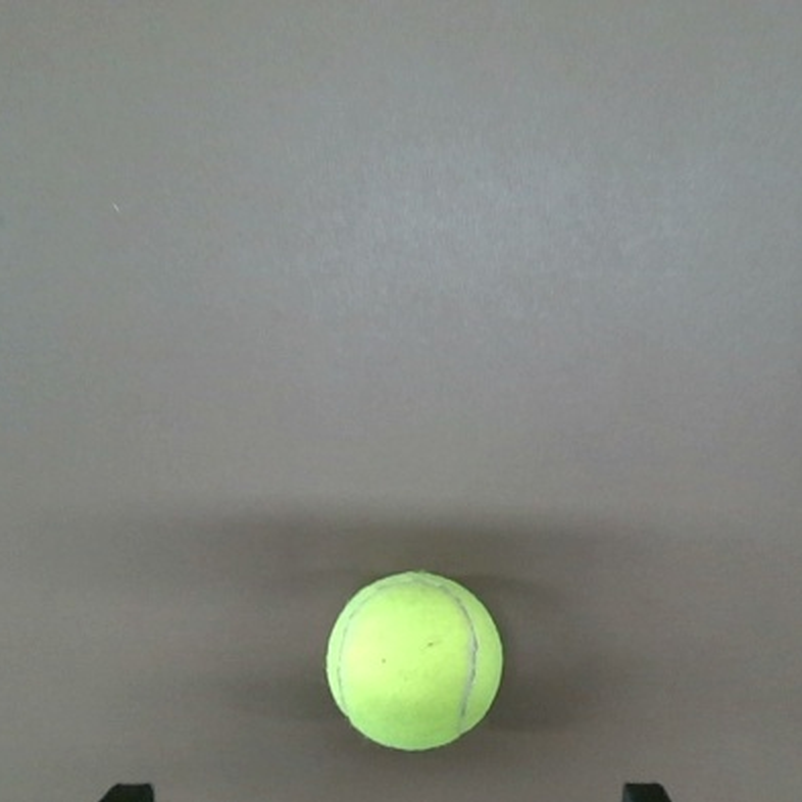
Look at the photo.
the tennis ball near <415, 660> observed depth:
27.5 cm
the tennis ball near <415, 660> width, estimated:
6.5 cm
